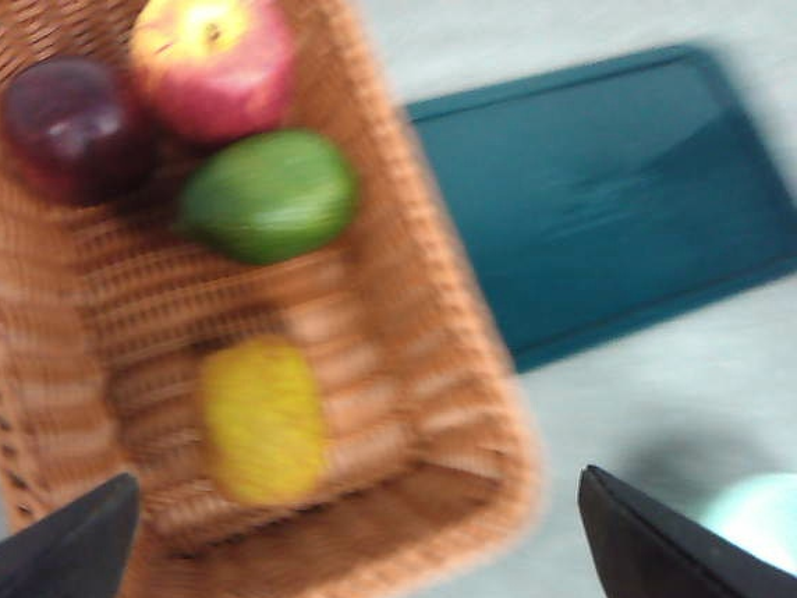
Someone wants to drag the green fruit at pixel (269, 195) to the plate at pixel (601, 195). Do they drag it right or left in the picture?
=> right
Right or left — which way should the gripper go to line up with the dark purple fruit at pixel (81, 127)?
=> left
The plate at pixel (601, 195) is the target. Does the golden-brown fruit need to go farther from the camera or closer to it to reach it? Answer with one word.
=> farther
